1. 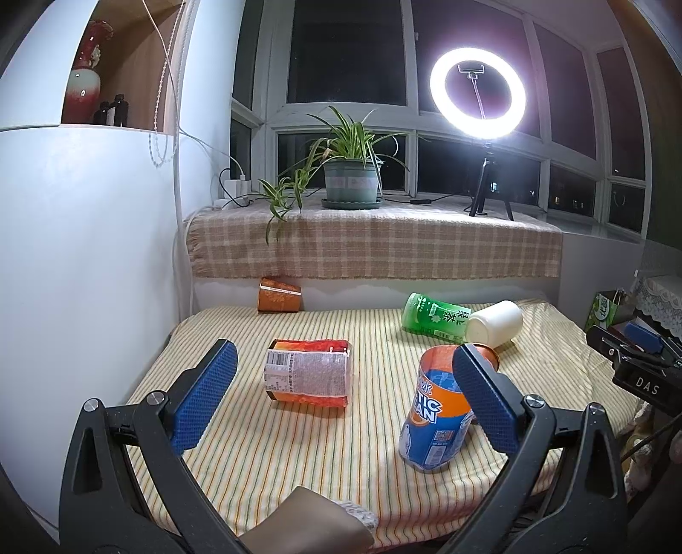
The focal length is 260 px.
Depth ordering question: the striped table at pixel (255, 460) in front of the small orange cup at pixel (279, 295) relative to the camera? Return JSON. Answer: {"estimate": true}
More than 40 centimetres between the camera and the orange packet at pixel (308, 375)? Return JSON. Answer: {"estimate": false}
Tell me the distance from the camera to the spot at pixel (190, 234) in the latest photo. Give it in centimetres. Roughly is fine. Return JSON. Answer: {"estimate_cm": 50}
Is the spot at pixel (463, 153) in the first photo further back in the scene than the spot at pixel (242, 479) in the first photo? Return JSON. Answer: {"estimate": true}
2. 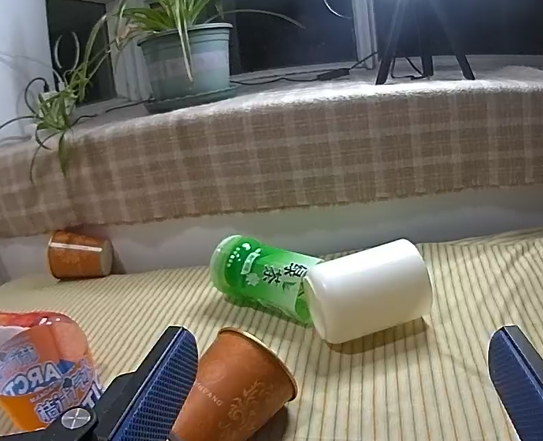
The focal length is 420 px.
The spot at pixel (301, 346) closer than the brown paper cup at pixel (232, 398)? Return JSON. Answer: {"estimate": false}
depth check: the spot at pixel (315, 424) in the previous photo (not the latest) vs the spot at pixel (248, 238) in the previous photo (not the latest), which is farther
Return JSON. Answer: {"estimate": "spot at pixel (248, 238) in the previous photo (not the latest)"}
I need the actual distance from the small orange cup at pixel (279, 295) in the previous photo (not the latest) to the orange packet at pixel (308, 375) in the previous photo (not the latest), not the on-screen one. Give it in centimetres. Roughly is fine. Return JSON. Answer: {"estimate_cm": 26}
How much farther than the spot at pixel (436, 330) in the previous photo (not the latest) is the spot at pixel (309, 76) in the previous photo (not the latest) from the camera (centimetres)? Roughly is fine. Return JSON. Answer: {"estimate_cm": 59}
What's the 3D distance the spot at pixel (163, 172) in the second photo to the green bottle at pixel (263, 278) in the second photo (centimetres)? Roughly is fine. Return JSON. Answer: {"estimate_cm": 22}
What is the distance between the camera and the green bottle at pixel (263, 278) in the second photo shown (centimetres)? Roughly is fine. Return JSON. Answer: {"estimate_cm": 39}
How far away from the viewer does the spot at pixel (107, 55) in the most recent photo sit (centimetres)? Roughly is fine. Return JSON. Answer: {"estimate_cm": 115}
